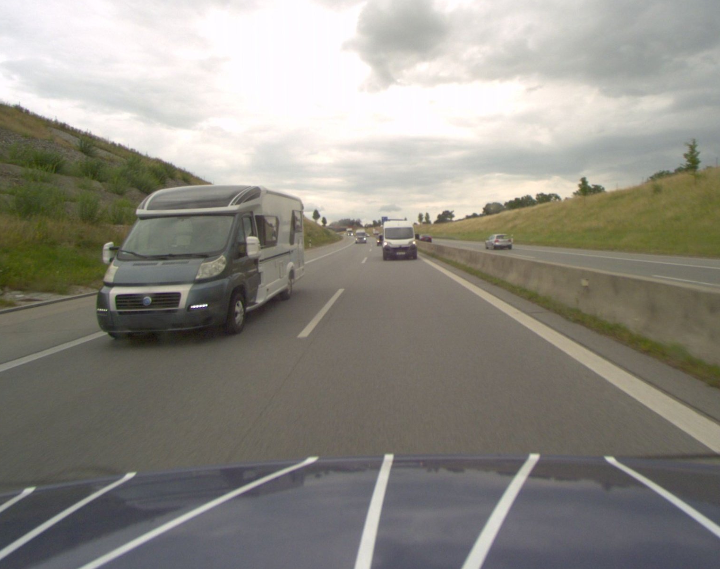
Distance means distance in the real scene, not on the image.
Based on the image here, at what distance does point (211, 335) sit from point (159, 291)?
1.50m

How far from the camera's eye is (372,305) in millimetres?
10277

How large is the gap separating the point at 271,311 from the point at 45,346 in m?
4.03

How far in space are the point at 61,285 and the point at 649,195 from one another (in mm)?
49907

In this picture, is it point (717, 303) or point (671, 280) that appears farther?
point (671, 280)

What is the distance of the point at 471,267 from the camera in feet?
56.1

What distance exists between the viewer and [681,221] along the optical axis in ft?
99.7

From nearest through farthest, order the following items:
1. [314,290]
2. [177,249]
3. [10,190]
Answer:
[177,249] → [314,290] → [10,190]

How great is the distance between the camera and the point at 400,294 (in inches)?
472

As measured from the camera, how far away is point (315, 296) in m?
12.2

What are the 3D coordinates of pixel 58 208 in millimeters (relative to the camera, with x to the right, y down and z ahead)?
(-16829, -4436, 25335)

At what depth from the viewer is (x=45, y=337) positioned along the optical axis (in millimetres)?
8558

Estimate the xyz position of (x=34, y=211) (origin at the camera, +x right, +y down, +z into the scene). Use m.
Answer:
(-14.47, -3.39, 20.23)

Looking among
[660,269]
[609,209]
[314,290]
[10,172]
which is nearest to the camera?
[314,290]

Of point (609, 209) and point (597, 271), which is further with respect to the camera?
point (609, 209)

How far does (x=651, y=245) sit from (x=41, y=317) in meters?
33.3

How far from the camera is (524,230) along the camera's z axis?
61848 millimetres

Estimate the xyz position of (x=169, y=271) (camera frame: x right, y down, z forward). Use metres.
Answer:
(-2.90, -0.24, 6.94)

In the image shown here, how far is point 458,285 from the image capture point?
13.3 meters

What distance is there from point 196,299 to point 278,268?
332cm

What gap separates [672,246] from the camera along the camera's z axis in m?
26.7

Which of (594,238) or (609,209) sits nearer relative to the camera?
(594,238)

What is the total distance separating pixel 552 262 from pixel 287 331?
63.7 ft
